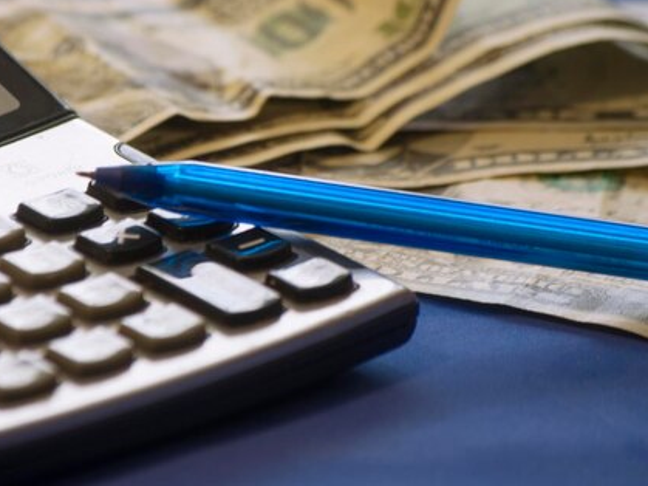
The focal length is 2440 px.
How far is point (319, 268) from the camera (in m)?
0.417
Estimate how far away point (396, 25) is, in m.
0.585
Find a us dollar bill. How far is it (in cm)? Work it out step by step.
Location: (464, 59)
Edge pixels: (153, 152), (608, 3)
Size in the image = sqrt((608 - 153)^2 + (152 - 3)^2) = 479 px
Physical size ≈ 11.0 cm
Depth = focal length * physical size / size in the image = 2440 * 11.0 / 479 = 56.0 cm
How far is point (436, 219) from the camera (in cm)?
43.2
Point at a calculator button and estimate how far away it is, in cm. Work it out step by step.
Location: (211, 288)
Edge pixels: (143, 265), (280, 311)
Size in the image = sqrt((280 - 143)^2 + (311 - 265)^2) = 145 px
Physical size ≈ 2.4 cm
Depth = focal length * physical size / size in the image = 2440 * 2.4 / 145 = 40.4 cm
